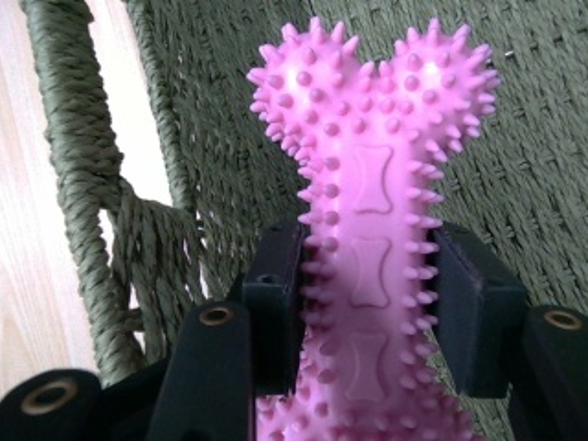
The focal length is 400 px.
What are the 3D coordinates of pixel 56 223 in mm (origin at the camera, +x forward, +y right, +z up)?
(246, -140, -2)

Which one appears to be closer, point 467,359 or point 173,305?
point 467,359

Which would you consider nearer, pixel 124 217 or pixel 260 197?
pixel 124 217

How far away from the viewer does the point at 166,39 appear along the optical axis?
0.533 ft

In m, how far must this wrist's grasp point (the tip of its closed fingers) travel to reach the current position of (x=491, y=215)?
0.09

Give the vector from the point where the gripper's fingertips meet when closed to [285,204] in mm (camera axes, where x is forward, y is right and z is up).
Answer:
(85, -21, 14)

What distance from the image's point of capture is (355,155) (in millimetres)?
76

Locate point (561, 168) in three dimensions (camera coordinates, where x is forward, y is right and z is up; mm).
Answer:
(164, 116, 23)

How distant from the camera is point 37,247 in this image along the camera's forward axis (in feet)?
0.81

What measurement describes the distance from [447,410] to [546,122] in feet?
0.49

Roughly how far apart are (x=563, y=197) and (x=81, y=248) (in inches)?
7.02

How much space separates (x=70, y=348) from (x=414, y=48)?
24.4 centimetres

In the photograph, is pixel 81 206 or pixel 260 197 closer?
pixel 81 206

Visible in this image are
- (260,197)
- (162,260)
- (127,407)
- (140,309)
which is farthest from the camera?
(260,197)

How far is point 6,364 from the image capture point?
0.816 ft

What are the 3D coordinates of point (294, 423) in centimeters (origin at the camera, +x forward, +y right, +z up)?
(7.4, 0.0, -3.8)

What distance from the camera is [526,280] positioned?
0.17 meters

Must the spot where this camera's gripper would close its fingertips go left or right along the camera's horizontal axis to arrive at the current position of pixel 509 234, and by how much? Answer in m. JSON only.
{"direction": "right", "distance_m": 0.077}

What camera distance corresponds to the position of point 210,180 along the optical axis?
160mm

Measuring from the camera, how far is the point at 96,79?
4.17 inches

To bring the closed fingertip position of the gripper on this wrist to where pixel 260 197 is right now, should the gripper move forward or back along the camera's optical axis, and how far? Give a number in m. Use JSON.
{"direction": "forward", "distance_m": 0.089}

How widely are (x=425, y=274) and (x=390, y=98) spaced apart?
35 mm

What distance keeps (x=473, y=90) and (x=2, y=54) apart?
302 millimetres

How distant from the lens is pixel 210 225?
0.482 feet

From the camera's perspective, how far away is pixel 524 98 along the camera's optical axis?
0.17m

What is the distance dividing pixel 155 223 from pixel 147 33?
7.9 centimetres

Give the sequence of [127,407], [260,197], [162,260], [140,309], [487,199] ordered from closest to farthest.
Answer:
[127,407], [140,309], [162,260], [487,199], [260,197]
